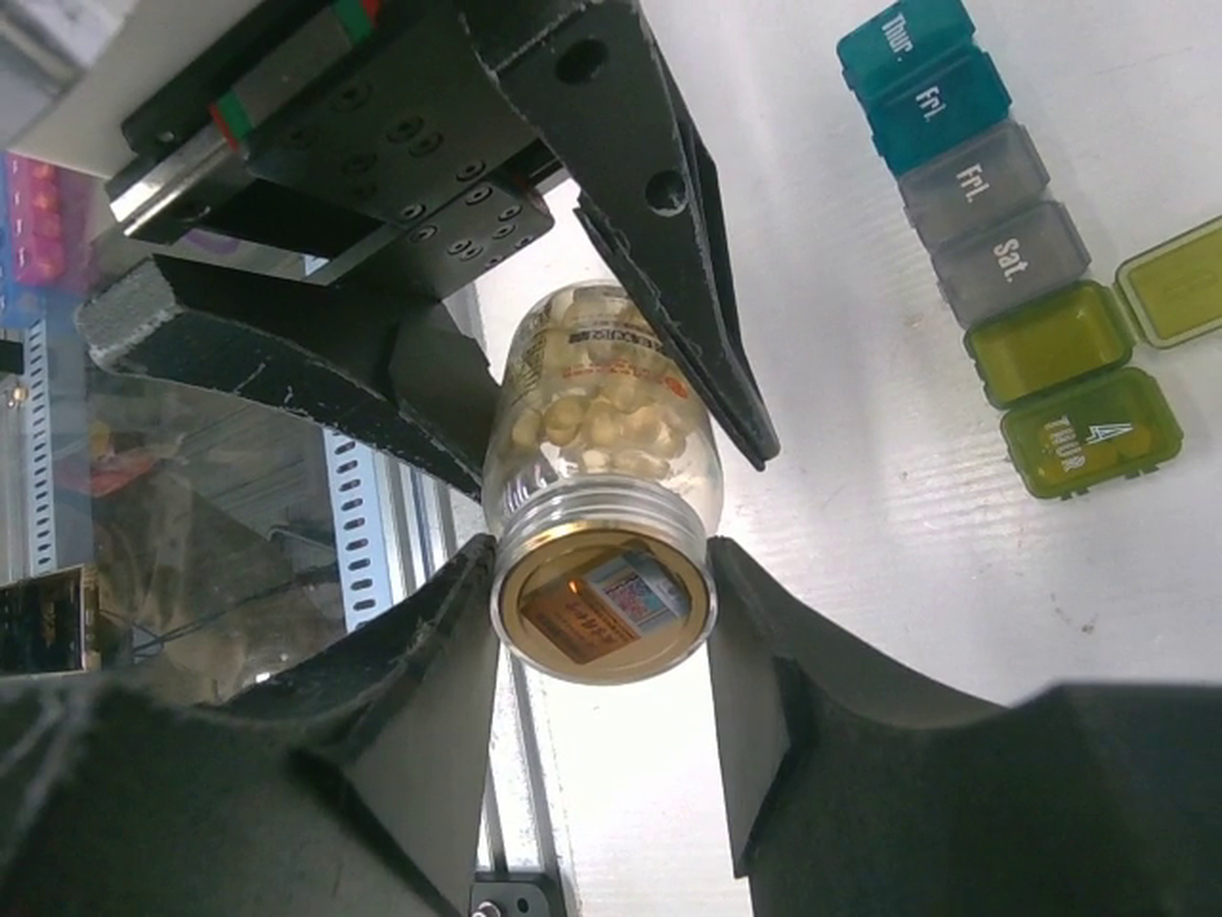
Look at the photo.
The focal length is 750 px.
Q1. i need the depth for the bottle seen at (604, 488)
No need to be exact.
A1. Maybe 13 centimetres.

Q2. Would the container seen at (993, 239) make it through a 1.1 centimetres-wide passage?
A2. No

Q3. For this image, determine the depth of the container seen at (993, 239). No need to be exact.
A3. About 23 centimetres from the camera.

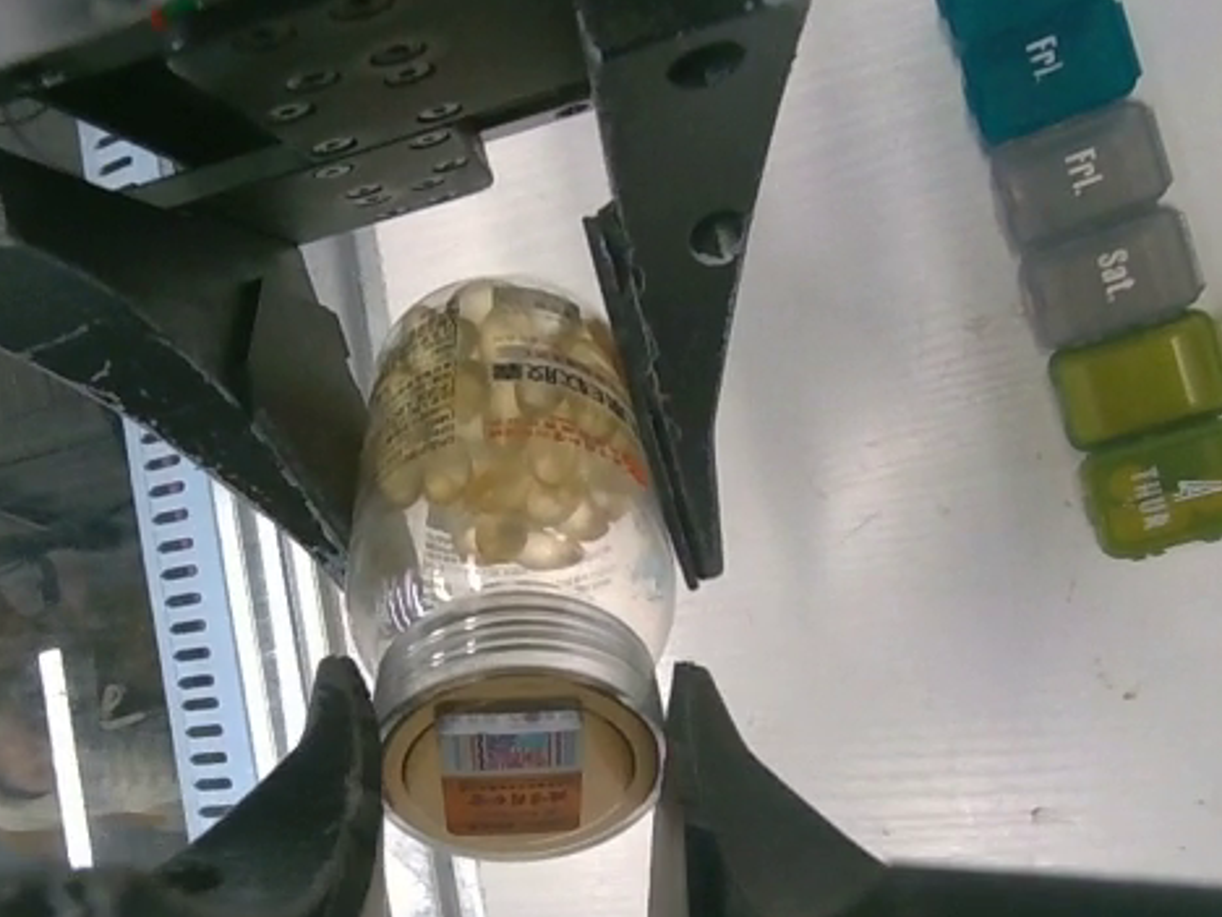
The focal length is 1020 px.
Q4. i need the depth for the pills seen at (500, 487)
No need to be exact.
A4. Maybe 14 centimetres.

Q5. For this image, determine the depth of the container seen at (1095, 270). No need to be exact.
A5. About 26 centimetres from the camera.

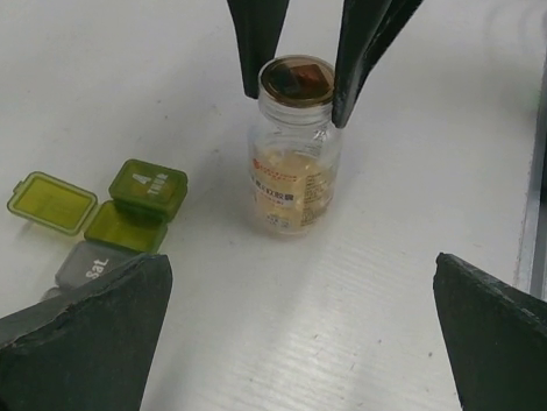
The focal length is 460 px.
Q6. i need the depth for the pills seen at (302, 199)
No need to be exact.
A6. Maybe 26 centimetres.

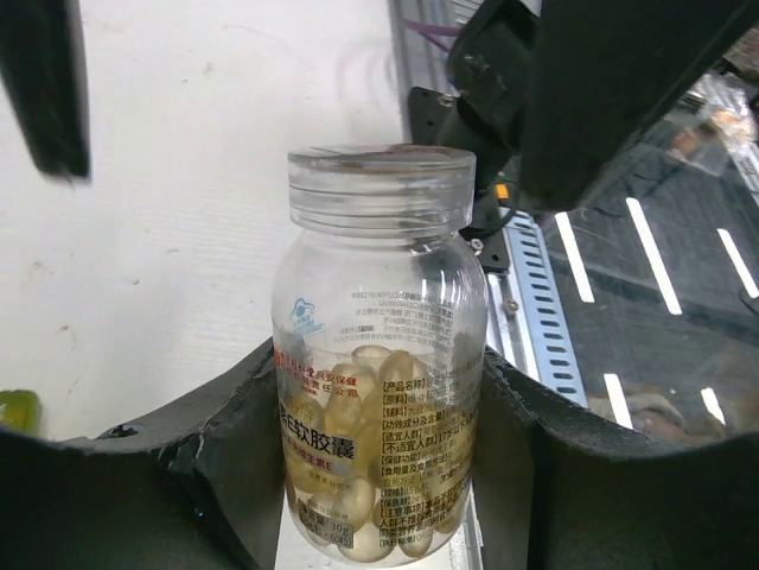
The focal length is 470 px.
Q7. i need the depth for the pills seen at (369, 391)
No need to be exact.
A7. Maybe 9 centimetres.

